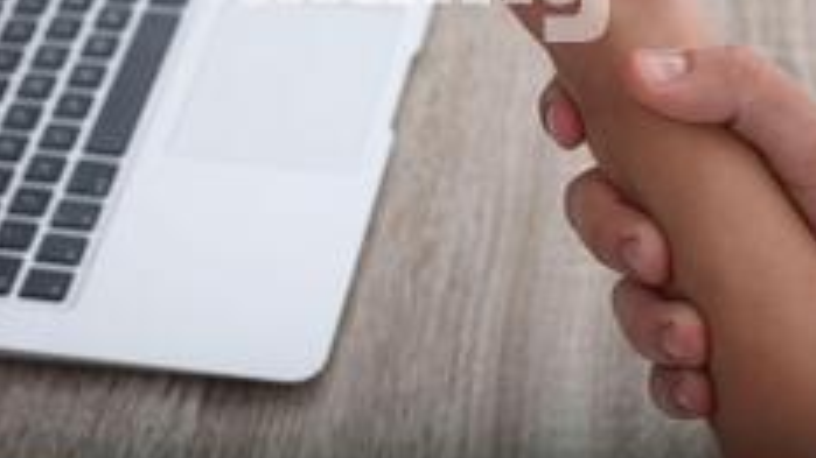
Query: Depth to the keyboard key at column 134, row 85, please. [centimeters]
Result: 112.7 centimeters
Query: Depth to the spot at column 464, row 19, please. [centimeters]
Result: 116.8 centimeters
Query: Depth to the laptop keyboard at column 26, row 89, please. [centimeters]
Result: 112.4 centimeters
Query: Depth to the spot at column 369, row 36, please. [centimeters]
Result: 114.8 centimeters
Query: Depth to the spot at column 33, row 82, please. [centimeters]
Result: 112.7 centimeters
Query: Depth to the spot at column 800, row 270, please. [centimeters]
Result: 99.4 centimeters
